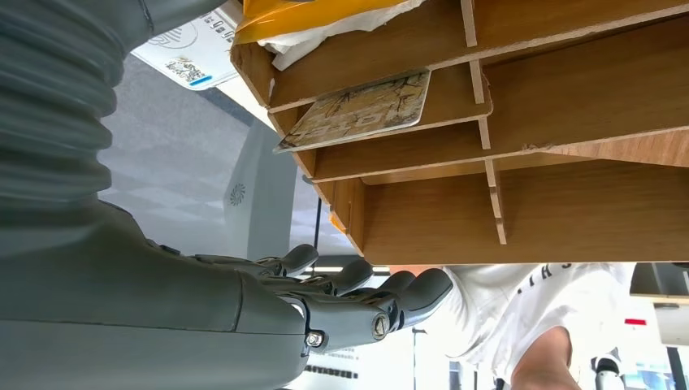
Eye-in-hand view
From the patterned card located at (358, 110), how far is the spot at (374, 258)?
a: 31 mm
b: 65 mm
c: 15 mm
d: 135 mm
d

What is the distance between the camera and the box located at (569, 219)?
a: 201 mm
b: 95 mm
a

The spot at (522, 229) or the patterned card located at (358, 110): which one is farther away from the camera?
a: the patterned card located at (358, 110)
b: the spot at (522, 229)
b

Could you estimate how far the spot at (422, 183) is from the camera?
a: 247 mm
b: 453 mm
a

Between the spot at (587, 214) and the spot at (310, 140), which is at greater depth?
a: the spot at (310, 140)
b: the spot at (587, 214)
b

